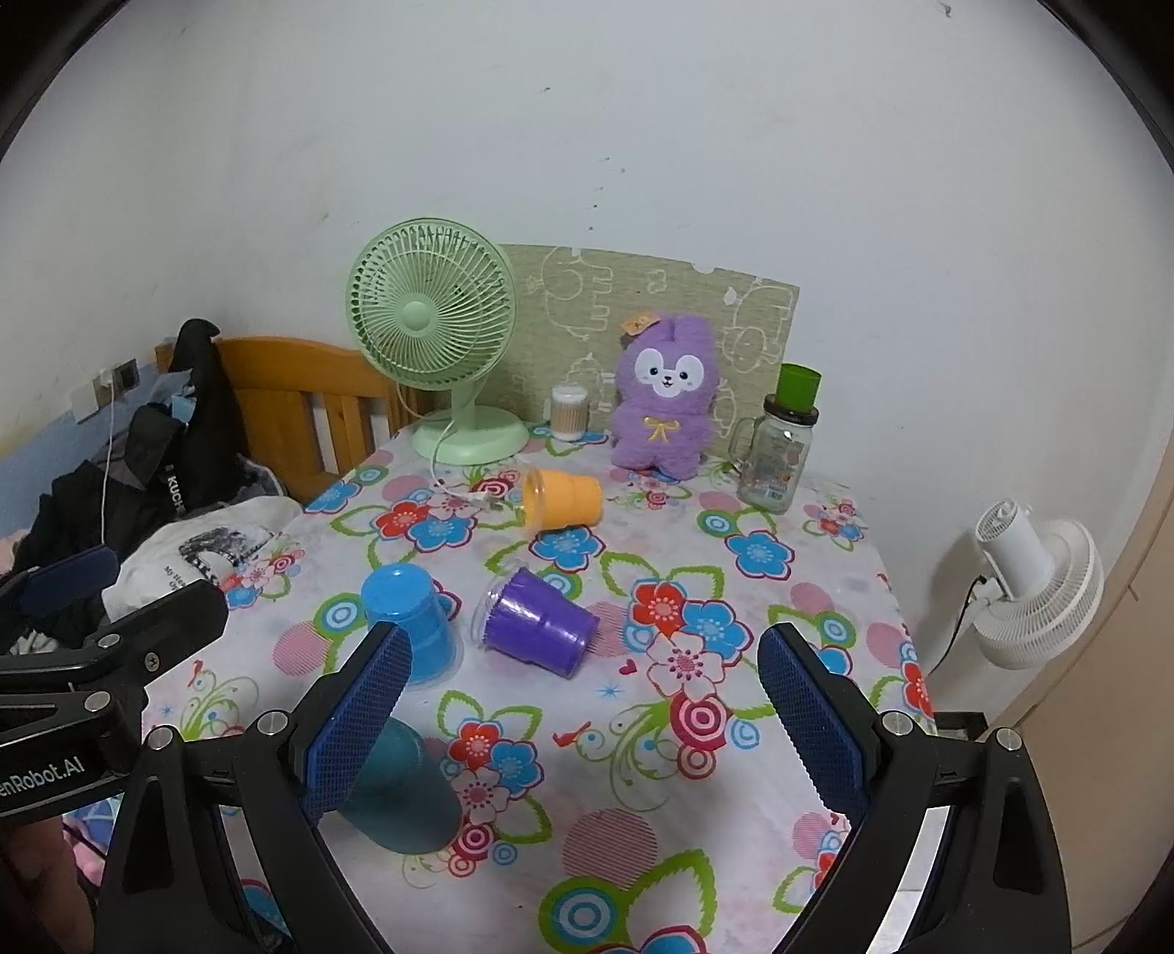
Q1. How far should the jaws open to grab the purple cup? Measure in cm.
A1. 8.2 cm.

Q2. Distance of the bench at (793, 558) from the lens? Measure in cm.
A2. 48.5 cm.

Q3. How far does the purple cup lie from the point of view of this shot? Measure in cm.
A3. 31.4 cm.

